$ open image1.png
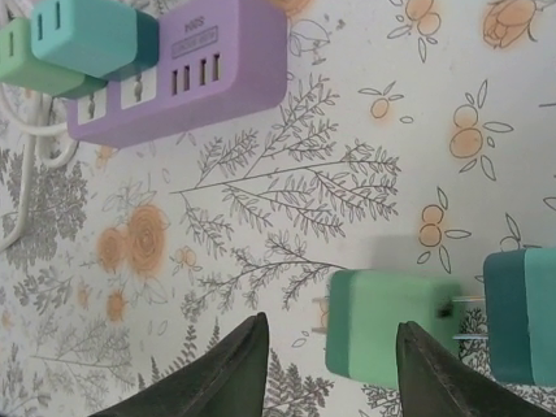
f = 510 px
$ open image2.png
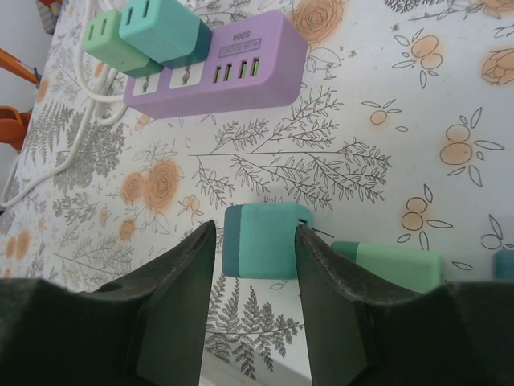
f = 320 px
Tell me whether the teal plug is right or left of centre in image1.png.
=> left
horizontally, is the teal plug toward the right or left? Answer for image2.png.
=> left
